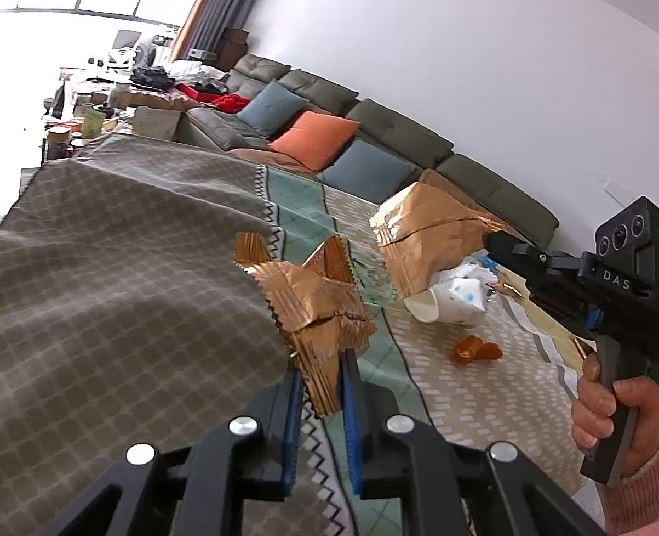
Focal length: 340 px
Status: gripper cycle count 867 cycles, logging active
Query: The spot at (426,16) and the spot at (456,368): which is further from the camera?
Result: The spot at (426,16).
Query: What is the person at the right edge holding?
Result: A black hand-held gripper
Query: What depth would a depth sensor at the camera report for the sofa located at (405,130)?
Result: 178.6 cm.
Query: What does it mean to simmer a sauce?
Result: Cook it just below boiling
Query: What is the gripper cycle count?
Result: The gripper cycle count is 867 cycles.
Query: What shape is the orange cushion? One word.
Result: Square
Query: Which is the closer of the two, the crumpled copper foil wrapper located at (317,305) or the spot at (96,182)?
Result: The crumpled copper foil wrapper located at (317,305).
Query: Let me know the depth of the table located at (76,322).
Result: 13.1 cm.
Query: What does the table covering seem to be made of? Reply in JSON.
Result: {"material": "fabric"}
